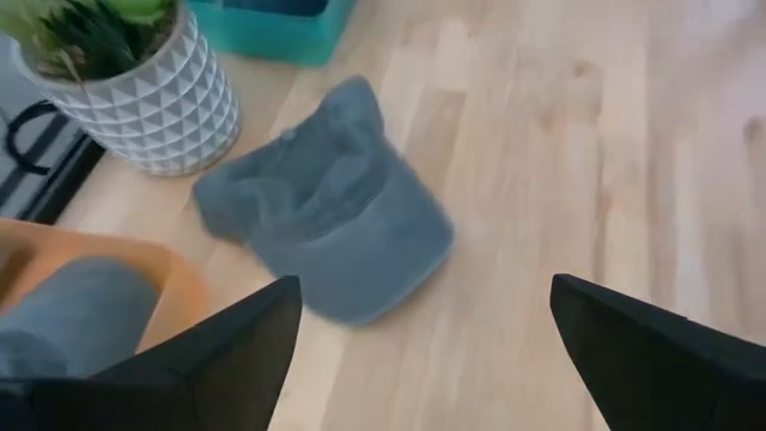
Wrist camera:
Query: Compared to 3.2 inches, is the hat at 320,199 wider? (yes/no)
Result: Yes
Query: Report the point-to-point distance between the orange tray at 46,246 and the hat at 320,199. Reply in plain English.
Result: The direct distance between the orange tray at 46,246 and the hat at 320,199 works out to 9.7 inches.
